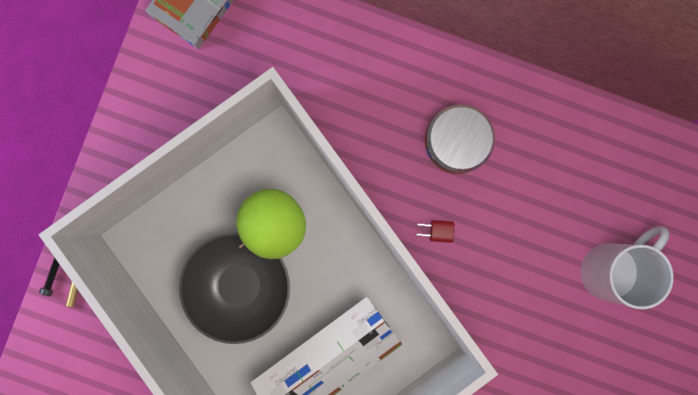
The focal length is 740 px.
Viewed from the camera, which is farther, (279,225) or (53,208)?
(53,208)

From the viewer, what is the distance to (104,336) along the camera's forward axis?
3.078ft

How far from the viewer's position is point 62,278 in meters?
0.940

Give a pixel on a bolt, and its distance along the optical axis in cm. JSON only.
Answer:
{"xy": [50, 279], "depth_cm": 92.9}

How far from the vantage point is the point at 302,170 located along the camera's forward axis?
94.9 centimetres

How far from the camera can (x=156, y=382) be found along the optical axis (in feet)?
2.536

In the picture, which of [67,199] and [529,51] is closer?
[67,199]

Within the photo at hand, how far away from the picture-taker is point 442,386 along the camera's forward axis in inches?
32.96

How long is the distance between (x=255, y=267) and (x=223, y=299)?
0.057 m

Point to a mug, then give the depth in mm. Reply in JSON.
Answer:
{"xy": [631, 271], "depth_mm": 951}

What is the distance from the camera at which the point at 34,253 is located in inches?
70.29

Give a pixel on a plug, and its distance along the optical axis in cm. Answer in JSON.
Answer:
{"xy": [440, 231], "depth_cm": 93.6}

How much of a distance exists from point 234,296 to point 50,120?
1.084 meters

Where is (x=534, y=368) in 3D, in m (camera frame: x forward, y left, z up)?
(0.948, -0.236, -0.217)

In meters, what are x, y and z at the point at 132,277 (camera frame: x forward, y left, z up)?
(0.939, 0.272, -0.101)

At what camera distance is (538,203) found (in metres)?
0.957

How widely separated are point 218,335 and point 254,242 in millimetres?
145

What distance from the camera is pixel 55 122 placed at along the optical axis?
5.905 ft

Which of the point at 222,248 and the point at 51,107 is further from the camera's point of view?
the point at 51,107

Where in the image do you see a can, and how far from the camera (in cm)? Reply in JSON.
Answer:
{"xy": [459, 139], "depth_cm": 92.3}

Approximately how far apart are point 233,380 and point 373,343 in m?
0.193
